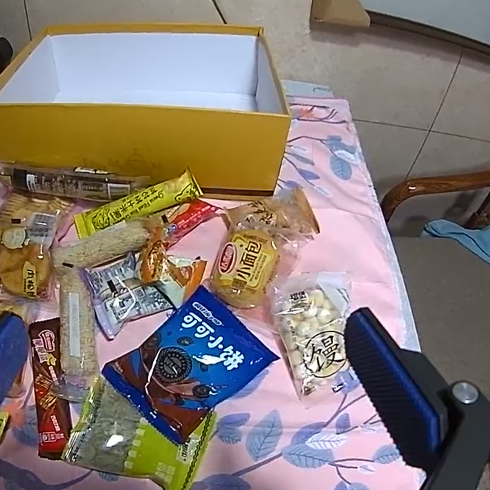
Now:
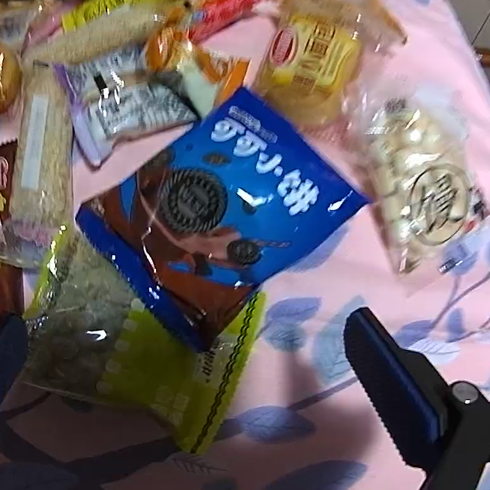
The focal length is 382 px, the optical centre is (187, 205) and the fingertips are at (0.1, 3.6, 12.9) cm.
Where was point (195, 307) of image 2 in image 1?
[176, 421]
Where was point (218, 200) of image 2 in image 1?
[186, 364]
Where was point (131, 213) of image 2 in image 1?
[138, 372]
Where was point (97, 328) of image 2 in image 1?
[121, 433]
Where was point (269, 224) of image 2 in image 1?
[215, 376]
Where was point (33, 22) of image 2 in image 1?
[57, 226]
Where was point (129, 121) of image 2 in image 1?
[131, 311]
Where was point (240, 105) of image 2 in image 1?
[199, 300]
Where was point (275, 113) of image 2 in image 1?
[221, 303]
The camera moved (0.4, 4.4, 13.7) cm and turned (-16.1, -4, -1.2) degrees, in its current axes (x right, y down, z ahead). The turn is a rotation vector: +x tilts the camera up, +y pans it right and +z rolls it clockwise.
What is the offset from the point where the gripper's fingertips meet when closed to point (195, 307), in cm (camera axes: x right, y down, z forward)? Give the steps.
In image 1: (176, 421)
Lens distortion: too large to triangulate
Estimated depth ~ 15.0 cm
Right of the camera = (x - centre x) * depth / focal length = (195 - 187) * 15.0 / 382 = 0.3 cm
Down from the camera = (y - centre y) * depth / focal length = (307 - 205) * 15.0 / 382 = 4.0 cm
From the fingertips = (right, down, depth) - fingertips = (0.3, 4.0, 15.0) - (0.1, 3.6, 12.9) = (0.2, 0.4, 2.1) cm
Between the fingers? no
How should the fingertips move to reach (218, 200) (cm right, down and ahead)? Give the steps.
In image 1: (186, 364)
Lens distortion: too large to triangulate
Estimated depth ~ 16.5 cm
Right of the camera = (x - centre x) * depth / focal length = (218 - 187) * 16.5 / 382 = 1.3 cm
Down from the camera = (y - centre y) * depth / focal length = (200 - 205) * 16.5 / 382 = -0.2 cm
From the fingertips = (right, down, depth) - fingertips = (1.3, -0.2, 16.5) - (0.1, 3.6, 12.9) = (1.2, -3.8, 3.6) cm
Between the fingers? no
